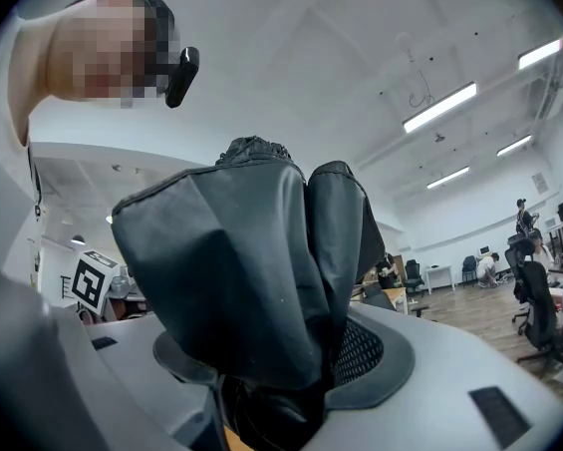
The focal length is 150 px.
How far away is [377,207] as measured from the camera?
313.0cm

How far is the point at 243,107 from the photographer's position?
1554 mm

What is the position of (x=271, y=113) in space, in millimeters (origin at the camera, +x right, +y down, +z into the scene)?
(-151, -1574, 1829)

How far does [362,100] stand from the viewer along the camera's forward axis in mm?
1831

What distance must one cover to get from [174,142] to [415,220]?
6231mm

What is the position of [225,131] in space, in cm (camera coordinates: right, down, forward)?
(-55.1, -91.7, 129.0)

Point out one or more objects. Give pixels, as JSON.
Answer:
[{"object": "umbrella", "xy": [258, 268]}]

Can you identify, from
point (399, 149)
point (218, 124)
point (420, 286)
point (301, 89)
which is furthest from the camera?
point (420, 286)

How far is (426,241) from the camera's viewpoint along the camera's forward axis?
3701 millimetres

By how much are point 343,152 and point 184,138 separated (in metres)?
2.970

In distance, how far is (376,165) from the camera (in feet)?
10.303

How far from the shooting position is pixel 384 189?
4024mm

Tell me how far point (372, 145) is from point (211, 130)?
309.4 centimetres

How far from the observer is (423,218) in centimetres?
383.1

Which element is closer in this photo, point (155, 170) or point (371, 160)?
point (155, 170)

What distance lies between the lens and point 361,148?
2790 millimetres

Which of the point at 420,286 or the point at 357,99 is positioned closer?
the point at 357,99

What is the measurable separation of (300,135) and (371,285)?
7.917ft
